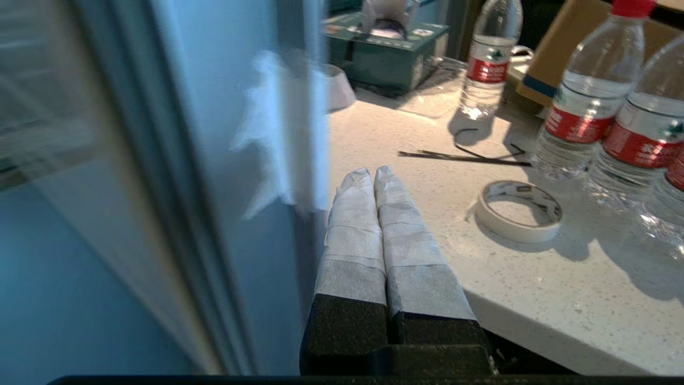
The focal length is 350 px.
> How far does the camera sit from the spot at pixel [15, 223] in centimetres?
Approx. 56.2 cm
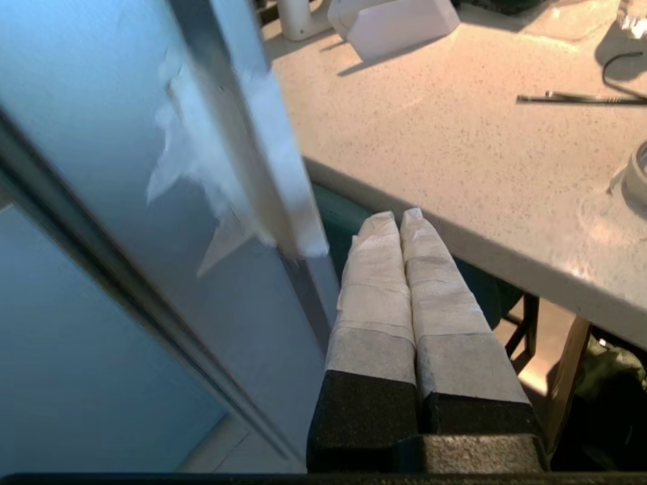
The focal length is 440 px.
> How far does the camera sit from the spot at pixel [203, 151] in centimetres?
Approx. 13.6 cm
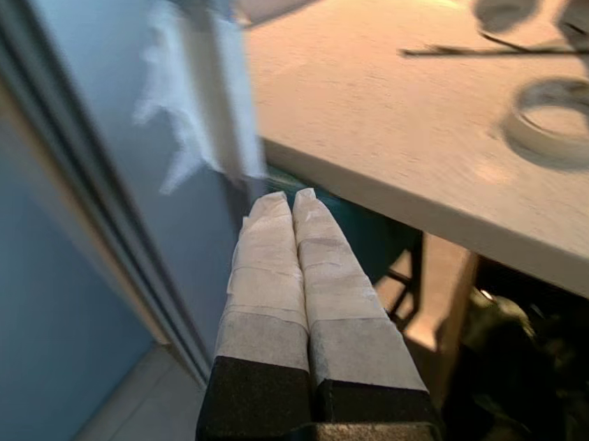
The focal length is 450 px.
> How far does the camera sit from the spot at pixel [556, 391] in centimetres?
Approx. 94.8 cm
